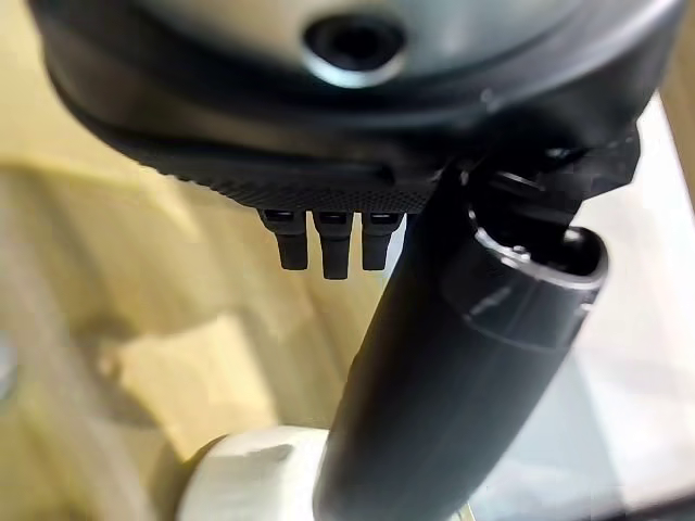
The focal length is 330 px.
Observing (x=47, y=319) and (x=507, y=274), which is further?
(x=47, y=319)

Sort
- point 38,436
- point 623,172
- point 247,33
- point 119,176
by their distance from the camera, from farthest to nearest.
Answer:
point 119,176 → point 38,436 → point 623,172 → point 247,33

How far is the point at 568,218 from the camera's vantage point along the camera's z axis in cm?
5.6

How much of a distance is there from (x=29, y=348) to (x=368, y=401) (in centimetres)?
10.4

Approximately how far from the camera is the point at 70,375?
105mm

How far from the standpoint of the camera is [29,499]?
8.8cm

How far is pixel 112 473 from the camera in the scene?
0.107m

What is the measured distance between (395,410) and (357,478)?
2.7cm

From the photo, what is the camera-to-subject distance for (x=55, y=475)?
9.4 cm

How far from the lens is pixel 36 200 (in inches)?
4.37

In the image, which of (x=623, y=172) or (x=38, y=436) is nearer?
(x=623, y=172)

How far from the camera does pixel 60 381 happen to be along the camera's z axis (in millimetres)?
102

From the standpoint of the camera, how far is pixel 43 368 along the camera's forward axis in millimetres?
99

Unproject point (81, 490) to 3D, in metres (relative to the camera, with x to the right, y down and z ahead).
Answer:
(-0.086, 0.066, 0.098)

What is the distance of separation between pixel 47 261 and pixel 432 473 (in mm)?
134

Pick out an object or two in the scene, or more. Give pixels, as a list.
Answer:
- pale slipper (254, 479)

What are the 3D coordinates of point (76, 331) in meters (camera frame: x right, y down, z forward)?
(-0.097, 0.020, 0.111)
